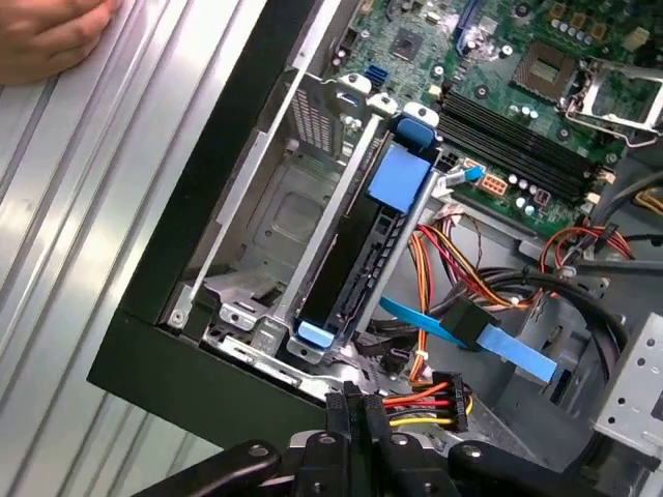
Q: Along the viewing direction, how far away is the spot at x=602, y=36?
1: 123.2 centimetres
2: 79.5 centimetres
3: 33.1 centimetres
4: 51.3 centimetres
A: 3: 33.1 centimetres
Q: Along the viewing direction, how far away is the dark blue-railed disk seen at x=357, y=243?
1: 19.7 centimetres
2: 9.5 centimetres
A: 1: 19.7 centimetres
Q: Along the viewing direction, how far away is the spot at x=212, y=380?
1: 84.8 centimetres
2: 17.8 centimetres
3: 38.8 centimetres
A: 2: 17.8 centimetres
